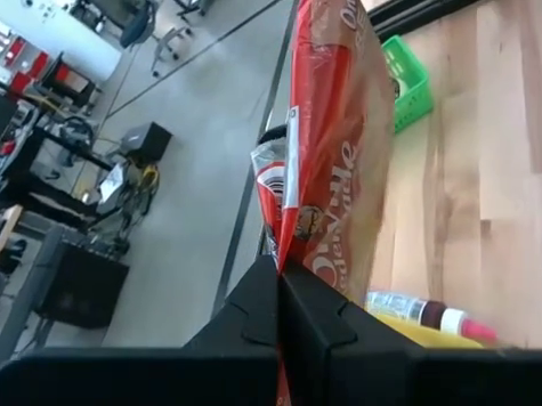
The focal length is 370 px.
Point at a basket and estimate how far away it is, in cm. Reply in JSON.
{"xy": [413, 103], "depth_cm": 45.8}
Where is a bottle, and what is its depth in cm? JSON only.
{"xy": [430, 314], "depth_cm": 33.5}
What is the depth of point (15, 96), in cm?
281.4
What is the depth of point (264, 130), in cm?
229.7
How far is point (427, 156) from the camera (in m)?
0.446
